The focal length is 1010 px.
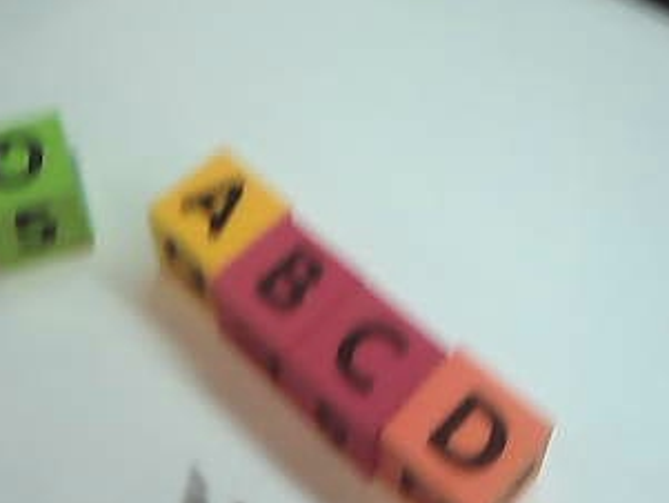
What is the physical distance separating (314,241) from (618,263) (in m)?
0.160

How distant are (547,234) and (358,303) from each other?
129 millimetres

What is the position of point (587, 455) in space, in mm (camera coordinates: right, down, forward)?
(112, 89, 463)

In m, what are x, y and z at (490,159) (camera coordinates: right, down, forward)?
(0.085, -0.050, 0.548)

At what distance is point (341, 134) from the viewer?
21.97 inches

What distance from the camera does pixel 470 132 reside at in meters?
0.557

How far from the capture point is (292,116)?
56.5 cm

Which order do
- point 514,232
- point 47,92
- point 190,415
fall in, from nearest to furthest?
point 190,415 → point 514,232 → point 47,92

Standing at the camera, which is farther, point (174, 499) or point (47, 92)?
point (47, 92)

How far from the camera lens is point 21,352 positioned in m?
0.493

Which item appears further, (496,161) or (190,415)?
(496,161)

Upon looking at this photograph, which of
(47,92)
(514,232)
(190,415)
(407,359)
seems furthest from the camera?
(47,92)

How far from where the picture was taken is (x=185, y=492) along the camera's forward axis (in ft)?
1.499

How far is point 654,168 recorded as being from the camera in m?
0.542

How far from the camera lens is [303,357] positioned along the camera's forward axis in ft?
1.420

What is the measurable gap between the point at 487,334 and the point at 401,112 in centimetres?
14.3

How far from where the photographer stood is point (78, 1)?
0.617m

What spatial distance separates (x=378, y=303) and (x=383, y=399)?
0.044m

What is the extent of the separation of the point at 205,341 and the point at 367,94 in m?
0.175

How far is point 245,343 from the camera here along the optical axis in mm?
471

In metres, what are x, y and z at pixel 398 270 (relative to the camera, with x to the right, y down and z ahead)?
(0.033, 0.009, 0.513)

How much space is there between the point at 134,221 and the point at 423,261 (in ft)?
0.501

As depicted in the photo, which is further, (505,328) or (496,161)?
(496,161)
